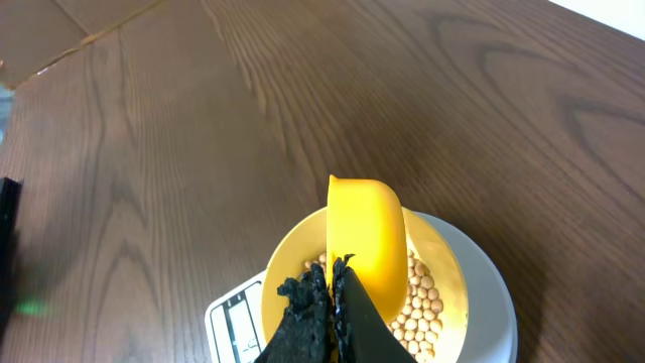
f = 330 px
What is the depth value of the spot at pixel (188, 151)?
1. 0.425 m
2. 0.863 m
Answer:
1
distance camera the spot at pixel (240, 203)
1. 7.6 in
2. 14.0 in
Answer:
2
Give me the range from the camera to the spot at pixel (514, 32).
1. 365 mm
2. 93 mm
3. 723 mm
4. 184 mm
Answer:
1
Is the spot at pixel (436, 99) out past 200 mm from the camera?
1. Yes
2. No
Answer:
1
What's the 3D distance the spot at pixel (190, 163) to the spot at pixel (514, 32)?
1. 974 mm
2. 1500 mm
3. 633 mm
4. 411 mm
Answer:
4
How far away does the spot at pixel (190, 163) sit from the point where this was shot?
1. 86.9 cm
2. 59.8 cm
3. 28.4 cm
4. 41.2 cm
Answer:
4
